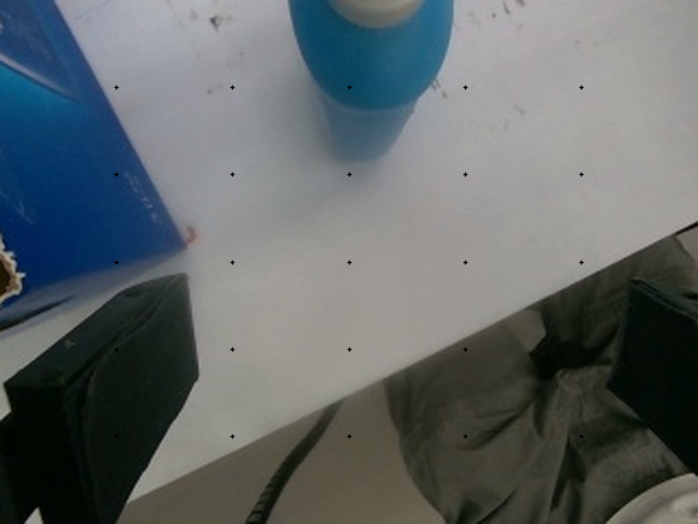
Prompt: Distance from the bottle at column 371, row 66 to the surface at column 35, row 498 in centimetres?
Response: About 13.0 cm

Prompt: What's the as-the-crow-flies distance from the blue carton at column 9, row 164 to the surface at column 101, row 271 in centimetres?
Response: About 5.4 cm

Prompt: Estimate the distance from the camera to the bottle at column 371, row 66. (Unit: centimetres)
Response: About 14.3 cm

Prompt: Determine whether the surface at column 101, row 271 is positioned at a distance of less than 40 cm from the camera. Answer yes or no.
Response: Yes

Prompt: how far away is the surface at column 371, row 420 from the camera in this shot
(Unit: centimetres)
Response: About 94.4 cm

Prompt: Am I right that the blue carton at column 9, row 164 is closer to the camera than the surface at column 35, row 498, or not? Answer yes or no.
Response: No

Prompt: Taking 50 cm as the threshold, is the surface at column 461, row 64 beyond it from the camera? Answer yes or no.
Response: No

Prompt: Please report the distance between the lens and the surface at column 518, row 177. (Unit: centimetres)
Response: About 31.6 cm

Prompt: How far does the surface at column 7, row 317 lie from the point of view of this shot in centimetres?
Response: About 18.7 cm

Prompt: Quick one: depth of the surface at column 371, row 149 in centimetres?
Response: About 25.3 cm

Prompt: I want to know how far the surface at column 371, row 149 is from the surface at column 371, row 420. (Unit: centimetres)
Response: About 78.7 cm

